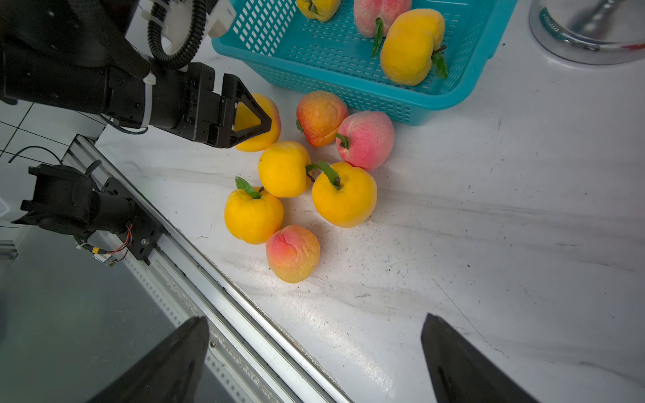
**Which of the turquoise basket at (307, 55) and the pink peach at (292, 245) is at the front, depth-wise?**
The pink peach is in front.

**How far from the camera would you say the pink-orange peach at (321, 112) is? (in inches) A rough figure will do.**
About 12 in.

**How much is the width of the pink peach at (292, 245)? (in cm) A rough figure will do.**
My estimate is 7 cm.

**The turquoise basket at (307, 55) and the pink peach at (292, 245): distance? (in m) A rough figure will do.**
roughly 0.33 m

